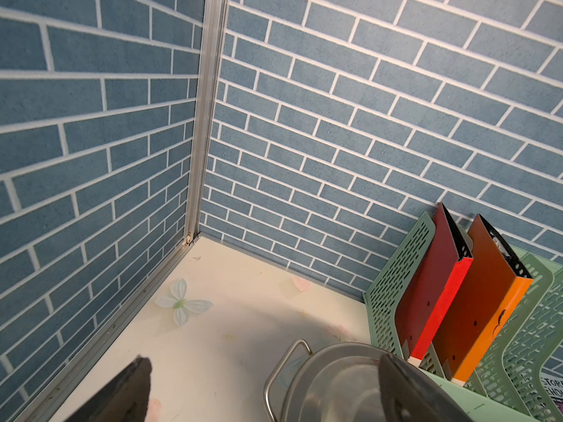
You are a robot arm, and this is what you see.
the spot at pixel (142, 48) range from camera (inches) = 13
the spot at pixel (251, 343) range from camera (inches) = 18
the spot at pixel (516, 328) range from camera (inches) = 21
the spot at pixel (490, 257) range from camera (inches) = 17
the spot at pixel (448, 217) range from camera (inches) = 19
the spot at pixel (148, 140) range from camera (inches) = 16
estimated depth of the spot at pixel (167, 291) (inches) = 20
